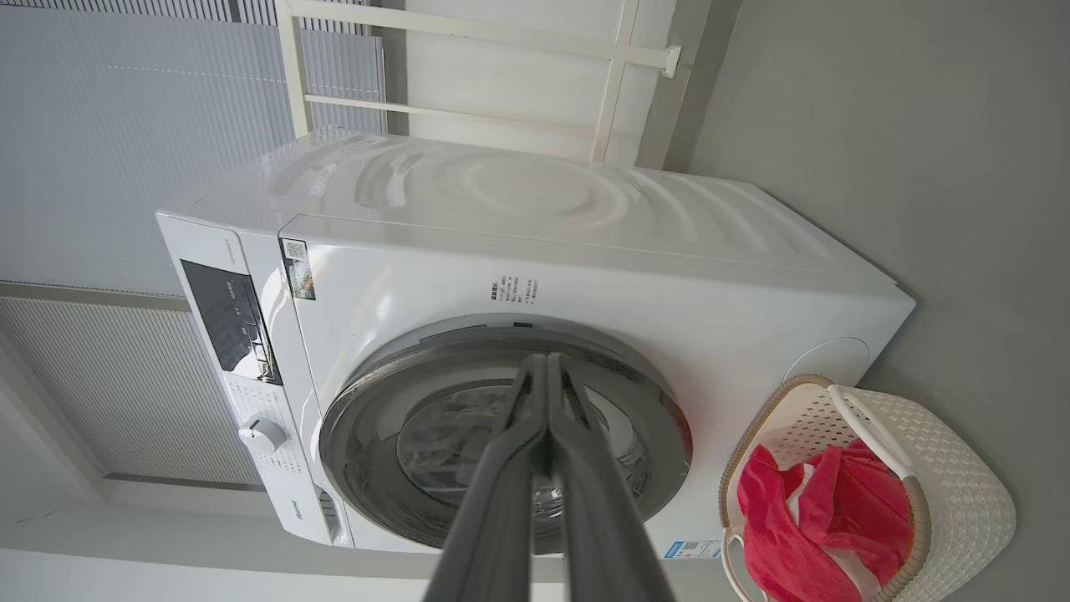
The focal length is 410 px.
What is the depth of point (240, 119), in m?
1.119
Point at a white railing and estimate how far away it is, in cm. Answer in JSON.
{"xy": [619, 51], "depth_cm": 115.8}
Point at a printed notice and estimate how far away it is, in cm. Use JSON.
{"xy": [514, 289], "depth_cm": 43.8}
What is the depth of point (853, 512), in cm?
42.5
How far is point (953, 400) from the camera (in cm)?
43.4
